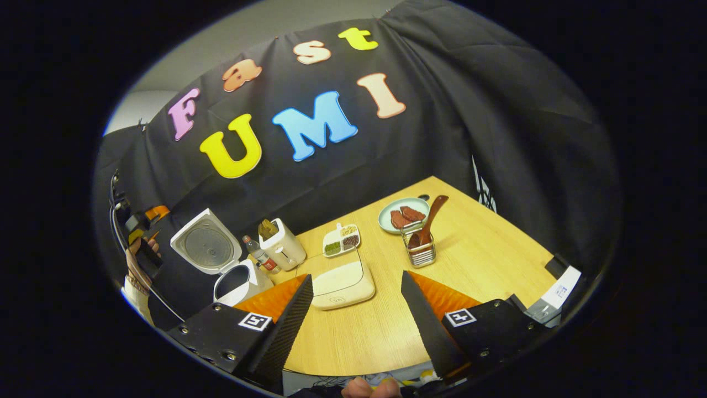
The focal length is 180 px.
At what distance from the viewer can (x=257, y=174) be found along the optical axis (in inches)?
30.43

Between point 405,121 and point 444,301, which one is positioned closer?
point 444,301

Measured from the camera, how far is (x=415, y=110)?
791mm

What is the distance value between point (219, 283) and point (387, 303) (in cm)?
58.7

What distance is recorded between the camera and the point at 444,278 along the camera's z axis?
37.1 centimetres

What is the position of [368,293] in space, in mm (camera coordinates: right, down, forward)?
(34, 260, 394)

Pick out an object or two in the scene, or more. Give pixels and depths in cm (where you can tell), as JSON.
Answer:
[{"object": "chopstick holder", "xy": [420, 249], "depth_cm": 40.7}, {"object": "divided dish", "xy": [342, 241], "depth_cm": 68.8}, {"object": "wooden spoon", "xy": [426, 221]}]

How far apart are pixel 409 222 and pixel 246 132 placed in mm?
856

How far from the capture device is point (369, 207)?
860 mm

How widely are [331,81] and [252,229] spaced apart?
98.3cm

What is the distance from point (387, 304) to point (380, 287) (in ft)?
0.22

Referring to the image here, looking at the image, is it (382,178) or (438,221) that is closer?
(438,221)

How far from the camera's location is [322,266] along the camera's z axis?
60.8cm

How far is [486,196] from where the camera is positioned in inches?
34.77

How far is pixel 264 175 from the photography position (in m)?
0.79

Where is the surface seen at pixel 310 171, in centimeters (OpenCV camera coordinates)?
(-21.9, -17.7, 84.3)

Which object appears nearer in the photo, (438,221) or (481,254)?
(481,254)

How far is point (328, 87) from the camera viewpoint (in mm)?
700
